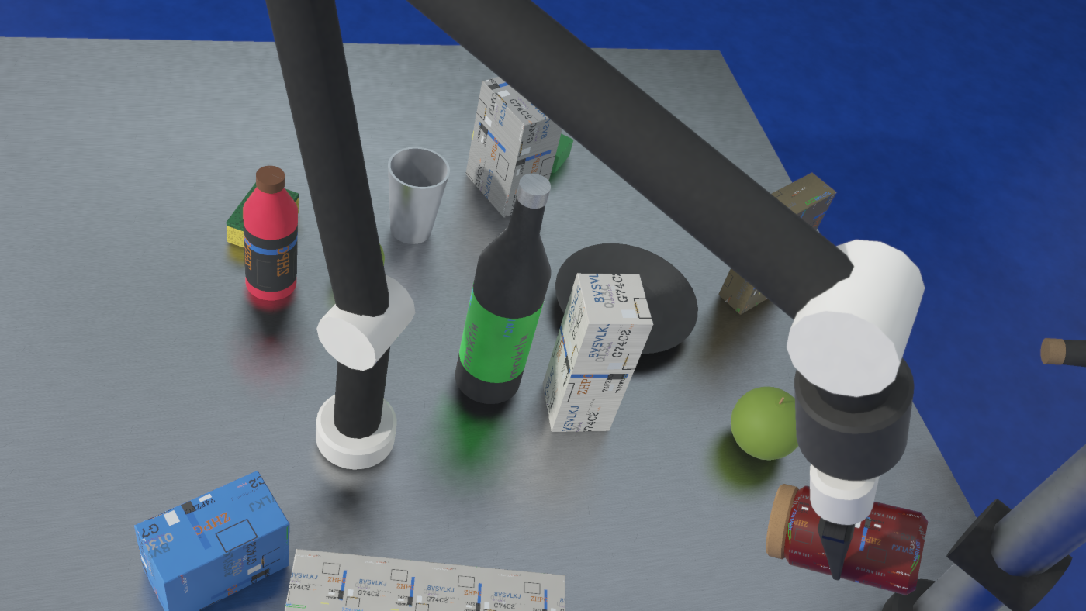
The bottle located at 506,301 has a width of seven centimetres.
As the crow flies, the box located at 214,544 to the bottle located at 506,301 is thirty-five centimetres.
